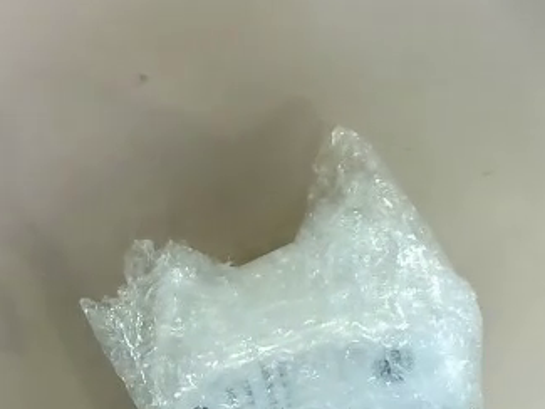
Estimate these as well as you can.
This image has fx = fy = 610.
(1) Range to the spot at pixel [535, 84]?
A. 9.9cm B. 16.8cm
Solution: B.
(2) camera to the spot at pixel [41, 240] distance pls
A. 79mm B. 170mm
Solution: B.
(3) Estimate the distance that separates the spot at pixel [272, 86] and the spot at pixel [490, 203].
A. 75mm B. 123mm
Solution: A.
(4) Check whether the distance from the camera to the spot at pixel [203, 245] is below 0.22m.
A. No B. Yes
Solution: B.
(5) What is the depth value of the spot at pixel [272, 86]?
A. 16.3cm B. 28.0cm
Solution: A.
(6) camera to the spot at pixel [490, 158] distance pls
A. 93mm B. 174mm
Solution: B.
